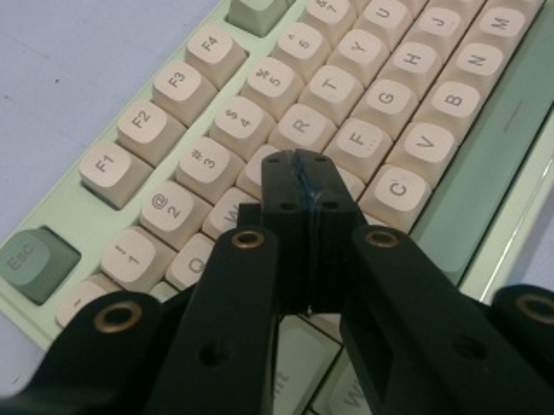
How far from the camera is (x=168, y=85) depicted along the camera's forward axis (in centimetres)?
13.0

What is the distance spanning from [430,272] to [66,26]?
9.22 inches

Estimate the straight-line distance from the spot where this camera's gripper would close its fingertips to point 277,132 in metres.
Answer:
0.027

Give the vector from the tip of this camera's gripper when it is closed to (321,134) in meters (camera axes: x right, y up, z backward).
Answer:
(0.011, 0.020, -0.016)

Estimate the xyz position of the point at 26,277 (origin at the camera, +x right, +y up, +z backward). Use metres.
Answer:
(-0.075, -0.021, -0.111)

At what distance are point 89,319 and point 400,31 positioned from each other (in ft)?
0.450

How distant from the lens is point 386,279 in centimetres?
6.6

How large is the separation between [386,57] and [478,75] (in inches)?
1.24

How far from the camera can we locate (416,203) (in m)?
0.111

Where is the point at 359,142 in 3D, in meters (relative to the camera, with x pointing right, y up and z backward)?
(0.026, 0.021, -0.120)

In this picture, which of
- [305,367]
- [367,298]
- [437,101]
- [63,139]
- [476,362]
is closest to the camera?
[476,362]

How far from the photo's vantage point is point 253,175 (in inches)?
4.71

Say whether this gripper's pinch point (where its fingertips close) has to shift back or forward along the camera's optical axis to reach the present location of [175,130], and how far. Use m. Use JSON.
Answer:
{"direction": "forward", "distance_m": 0.022}

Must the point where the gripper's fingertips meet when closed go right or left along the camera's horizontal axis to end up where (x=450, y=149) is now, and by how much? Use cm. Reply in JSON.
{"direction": "right", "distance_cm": 5.0}

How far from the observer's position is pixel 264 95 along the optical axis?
0.420ft

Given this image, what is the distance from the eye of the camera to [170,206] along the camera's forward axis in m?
0.117

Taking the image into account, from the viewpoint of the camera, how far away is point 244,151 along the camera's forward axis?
0.409 feet

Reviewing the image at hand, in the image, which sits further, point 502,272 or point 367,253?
point 502,272

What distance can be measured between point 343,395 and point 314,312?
0.026 m

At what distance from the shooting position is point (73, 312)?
107 millimetres

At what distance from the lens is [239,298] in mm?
61

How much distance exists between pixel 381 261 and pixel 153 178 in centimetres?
8.6

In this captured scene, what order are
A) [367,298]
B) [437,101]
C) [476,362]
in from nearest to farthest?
[476,362] → [367,298] → [437,101]

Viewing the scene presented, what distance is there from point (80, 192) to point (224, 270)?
3.41 inches

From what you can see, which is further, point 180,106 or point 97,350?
point 180,106

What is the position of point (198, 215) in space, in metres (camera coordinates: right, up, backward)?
(-0.025, -0.002, -0.118)
